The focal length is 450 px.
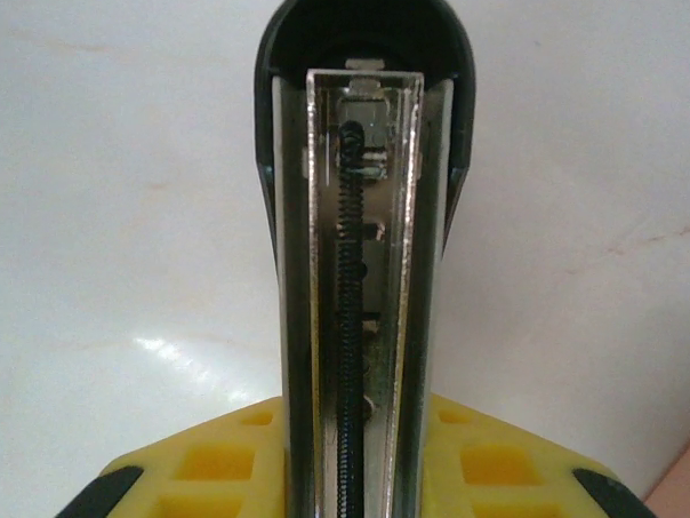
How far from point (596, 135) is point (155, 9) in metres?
0.123

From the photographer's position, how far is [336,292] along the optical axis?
0.060 m

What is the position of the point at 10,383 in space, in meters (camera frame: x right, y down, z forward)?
(-0.109, 0.040, 0.145)

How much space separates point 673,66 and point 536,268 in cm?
5.9

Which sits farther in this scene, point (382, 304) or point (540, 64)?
point (540, 64)

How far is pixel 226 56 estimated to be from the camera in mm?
123

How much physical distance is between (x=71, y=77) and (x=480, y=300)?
13.3cm

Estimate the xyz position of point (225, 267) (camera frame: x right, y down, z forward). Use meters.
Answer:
(-0.034, 0.002, 0.130)

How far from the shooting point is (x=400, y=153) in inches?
2.19

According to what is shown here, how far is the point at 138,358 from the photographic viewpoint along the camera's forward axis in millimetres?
138

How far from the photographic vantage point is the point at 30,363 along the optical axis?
0.143 m

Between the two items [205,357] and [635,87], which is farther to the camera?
[205,357]

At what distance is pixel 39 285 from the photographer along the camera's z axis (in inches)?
5.49

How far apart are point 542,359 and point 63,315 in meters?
0.143

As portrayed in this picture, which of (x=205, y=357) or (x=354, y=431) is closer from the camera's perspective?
(x=354, y=431)

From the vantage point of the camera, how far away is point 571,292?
118 millimetres

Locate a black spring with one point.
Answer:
[351,326]

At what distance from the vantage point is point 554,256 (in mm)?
117
